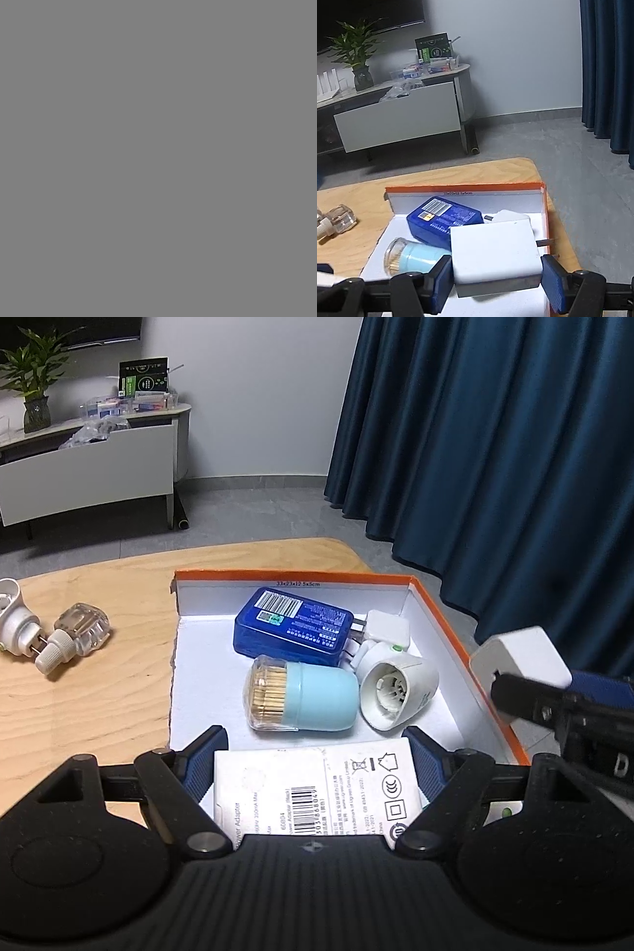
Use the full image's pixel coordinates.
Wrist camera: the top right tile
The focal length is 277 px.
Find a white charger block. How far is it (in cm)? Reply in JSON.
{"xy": [494, 254], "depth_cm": 12.8}
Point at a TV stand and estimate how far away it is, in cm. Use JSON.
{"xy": [398, 114], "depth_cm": 108.9}
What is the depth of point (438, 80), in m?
1.117
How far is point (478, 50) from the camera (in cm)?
136.9
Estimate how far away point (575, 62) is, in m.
1.437
